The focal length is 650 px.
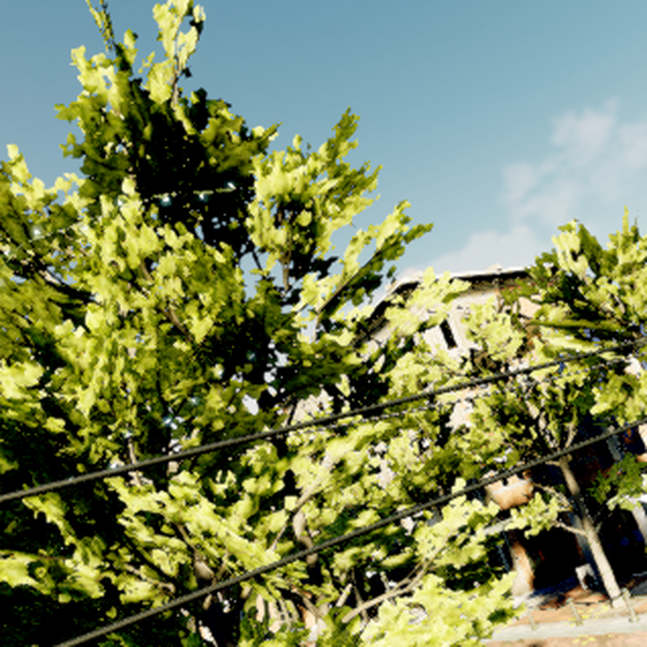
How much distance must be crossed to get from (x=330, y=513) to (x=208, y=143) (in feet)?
79.5

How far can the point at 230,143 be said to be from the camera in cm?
812

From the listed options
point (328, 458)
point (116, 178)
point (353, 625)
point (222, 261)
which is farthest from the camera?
point (328, 458)

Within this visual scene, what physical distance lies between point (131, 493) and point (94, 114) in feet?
12.5

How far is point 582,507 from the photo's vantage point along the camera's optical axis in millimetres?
18777

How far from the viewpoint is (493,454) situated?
19.1 meters

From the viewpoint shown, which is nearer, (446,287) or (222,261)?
(222,261)

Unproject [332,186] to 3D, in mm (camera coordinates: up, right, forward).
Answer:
(1763, 188, 8765)

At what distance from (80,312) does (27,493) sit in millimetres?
6279

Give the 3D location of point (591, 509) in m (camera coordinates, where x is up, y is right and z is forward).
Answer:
(-6.87, 9.90, 22.32)

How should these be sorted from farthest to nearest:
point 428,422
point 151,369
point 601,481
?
point 428,422
point 601,481
point 151,369

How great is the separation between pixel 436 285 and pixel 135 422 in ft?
15.4

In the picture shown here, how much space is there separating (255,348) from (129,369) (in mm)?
1617

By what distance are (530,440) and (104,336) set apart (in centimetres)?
1621

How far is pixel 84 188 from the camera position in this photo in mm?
7378

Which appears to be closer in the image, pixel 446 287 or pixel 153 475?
pixel 153 475

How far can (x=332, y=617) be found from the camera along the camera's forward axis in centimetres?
605

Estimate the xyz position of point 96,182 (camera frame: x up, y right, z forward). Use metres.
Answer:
(1.43, -2.28, 7.38)

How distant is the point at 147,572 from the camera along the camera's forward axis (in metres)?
7.68

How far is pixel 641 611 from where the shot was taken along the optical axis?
16.5 m

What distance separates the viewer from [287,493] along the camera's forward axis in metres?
8.25

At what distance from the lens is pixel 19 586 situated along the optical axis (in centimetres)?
1125

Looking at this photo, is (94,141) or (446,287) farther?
(446,287)
